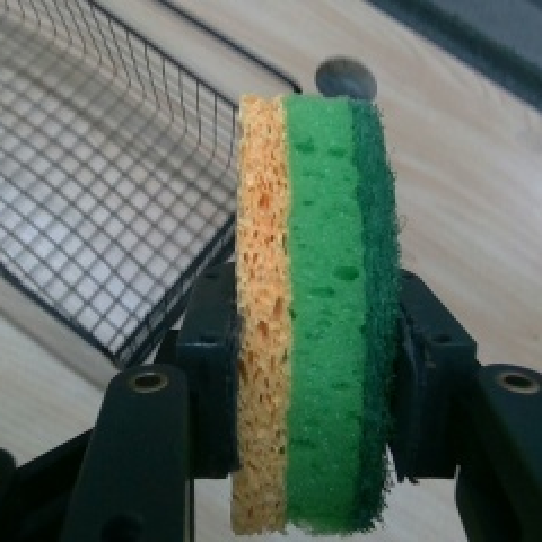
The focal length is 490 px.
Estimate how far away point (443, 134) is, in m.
0.376
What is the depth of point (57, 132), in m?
0.323
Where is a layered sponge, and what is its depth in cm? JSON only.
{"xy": [315, 265], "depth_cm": 7.9}
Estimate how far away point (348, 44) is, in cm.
39.1
